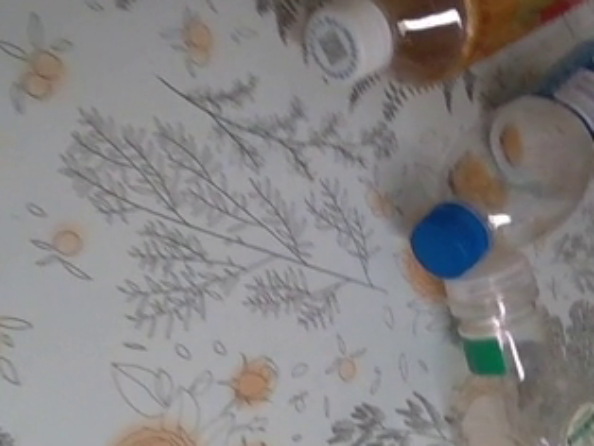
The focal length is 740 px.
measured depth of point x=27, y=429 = 234 millimeters
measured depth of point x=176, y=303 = 269 millimeters
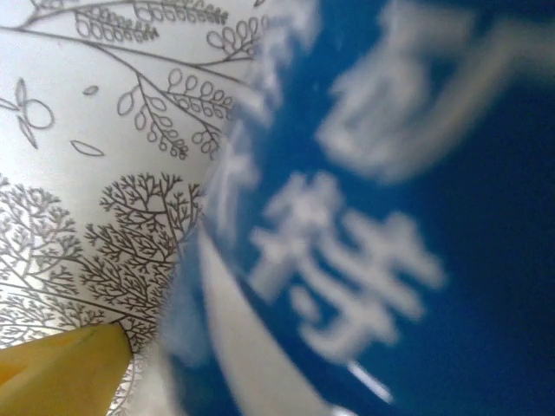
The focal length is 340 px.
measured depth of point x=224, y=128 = 69 millimeters
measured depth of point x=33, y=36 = 62 millimeters
